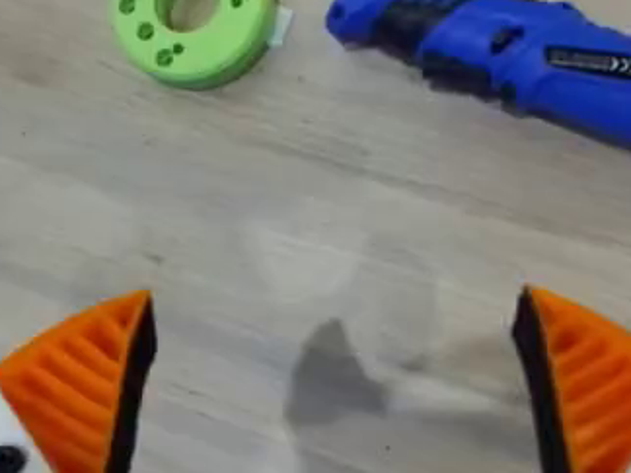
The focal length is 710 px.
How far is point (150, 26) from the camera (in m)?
0.387
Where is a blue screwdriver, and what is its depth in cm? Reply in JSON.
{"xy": [505, 47], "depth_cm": 33.5}
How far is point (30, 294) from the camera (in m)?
0.409
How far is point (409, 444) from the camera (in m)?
0.368
